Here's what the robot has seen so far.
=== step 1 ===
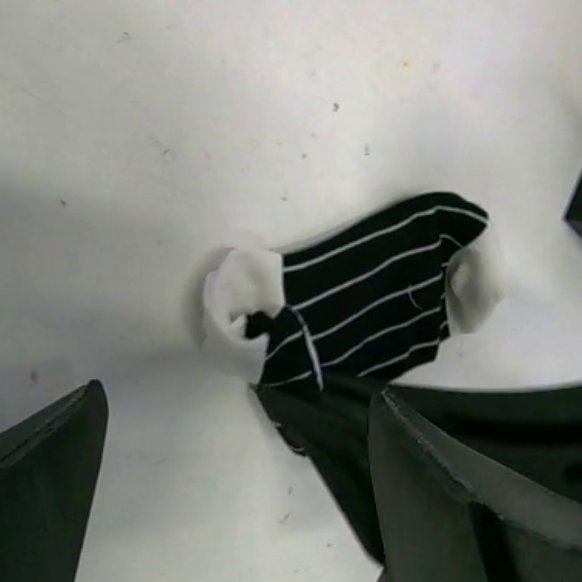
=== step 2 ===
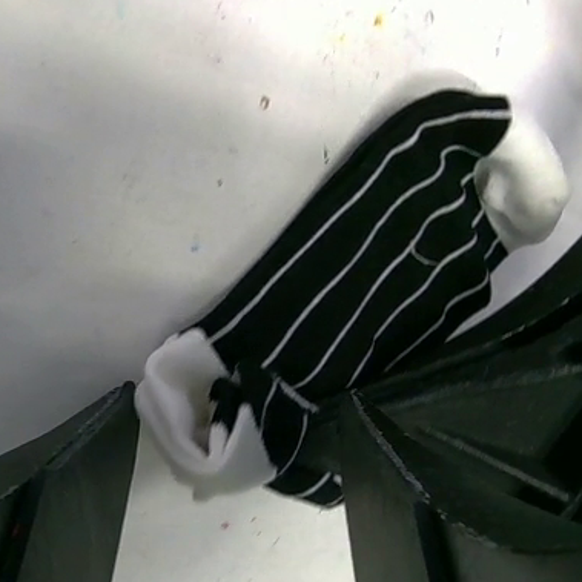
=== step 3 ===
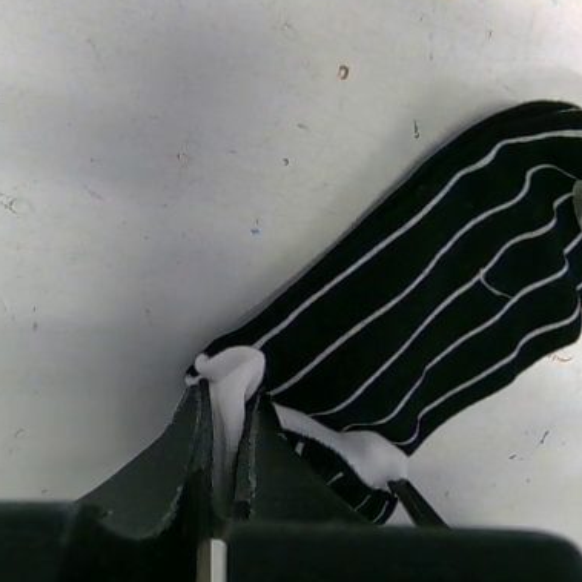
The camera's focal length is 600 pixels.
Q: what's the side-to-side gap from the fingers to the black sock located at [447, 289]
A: 5.7 cm to the right, approximately.
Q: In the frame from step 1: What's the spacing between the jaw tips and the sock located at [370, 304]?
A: 12.4 cm away.
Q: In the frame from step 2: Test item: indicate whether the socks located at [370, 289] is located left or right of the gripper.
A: It's right for the socks located at [370, 289].
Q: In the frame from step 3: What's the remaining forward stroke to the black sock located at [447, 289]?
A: 3.5 cm or so.
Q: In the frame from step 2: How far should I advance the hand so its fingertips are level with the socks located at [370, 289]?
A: Something like 4.5 cm.
